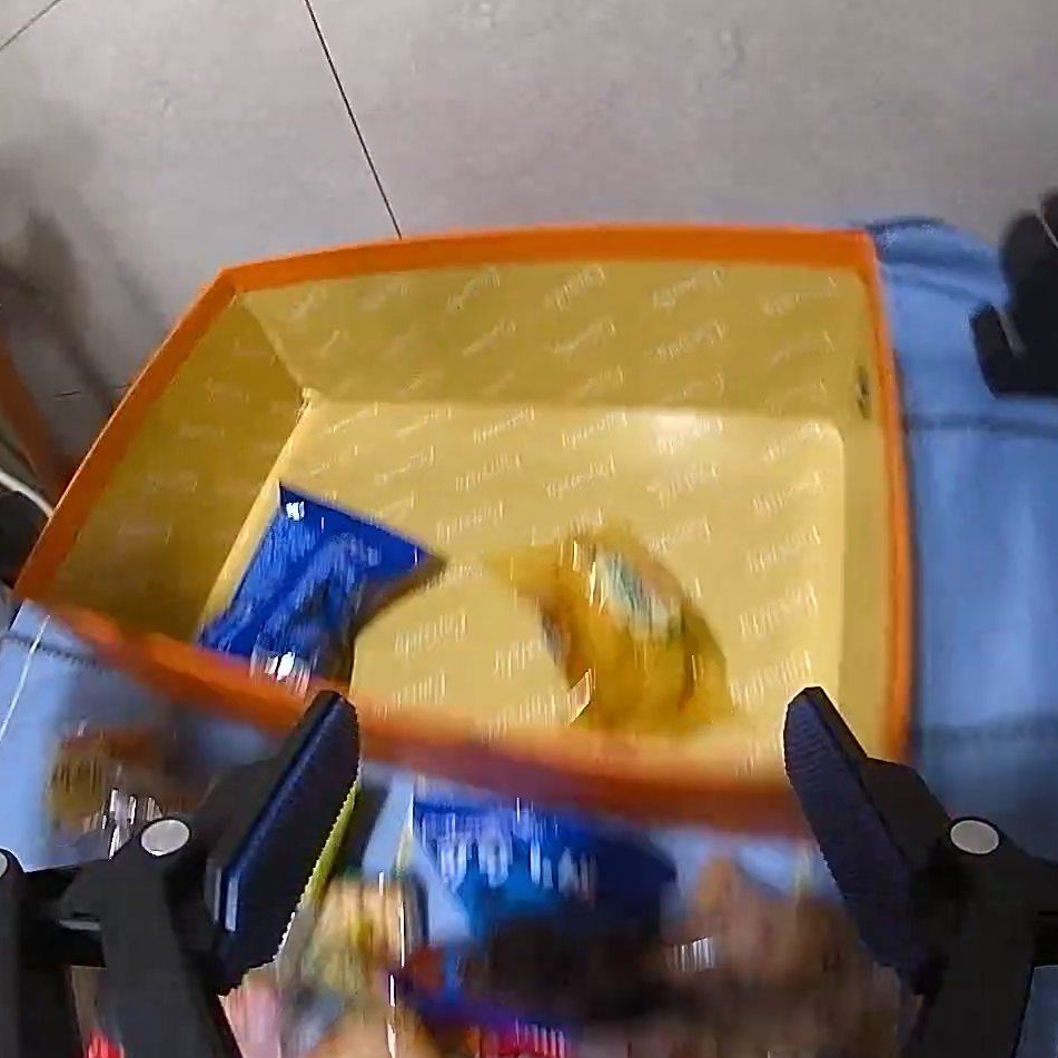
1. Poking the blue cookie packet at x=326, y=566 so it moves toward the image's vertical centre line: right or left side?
left
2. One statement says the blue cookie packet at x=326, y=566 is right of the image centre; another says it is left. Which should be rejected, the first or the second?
the first
